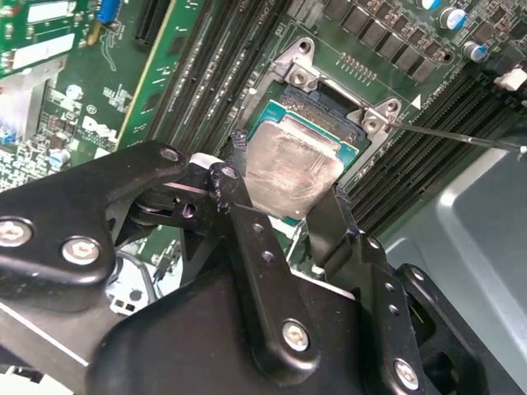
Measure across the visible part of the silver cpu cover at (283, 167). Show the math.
True size ≈ 4.0 cm
Edges: (248, 147), (325, 191)
Size in pixels = √((325 − 248)² + (191 − 147)²) = 89 px
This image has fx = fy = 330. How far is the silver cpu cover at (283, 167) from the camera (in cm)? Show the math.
Distance from the camera = focal length × true size ÷ size in pixels = 330 × 4.0 ÷ 89 = 14.8 cm
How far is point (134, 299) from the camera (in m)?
0.290
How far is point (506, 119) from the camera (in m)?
0.172
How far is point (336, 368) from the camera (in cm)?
6.8
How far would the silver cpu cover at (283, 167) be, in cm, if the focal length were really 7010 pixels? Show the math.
Distance from the camera = focal length × true size ÷ size in pixels = 7010 × 4.0 ÷ 89 = 315.1 cm
